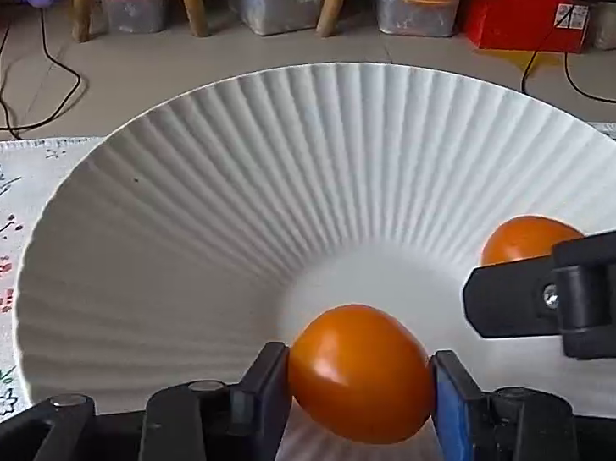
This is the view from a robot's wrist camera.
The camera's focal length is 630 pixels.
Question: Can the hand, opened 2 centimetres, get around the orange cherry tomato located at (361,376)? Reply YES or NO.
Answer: NO.

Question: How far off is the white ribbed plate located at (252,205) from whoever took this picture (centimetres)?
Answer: About 21.0 centimetres.

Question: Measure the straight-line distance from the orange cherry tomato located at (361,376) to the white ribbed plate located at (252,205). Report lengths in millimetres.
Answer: About 94 millimetres.

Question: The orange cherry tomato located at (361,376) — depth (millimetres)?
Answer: About 132 millimetres.

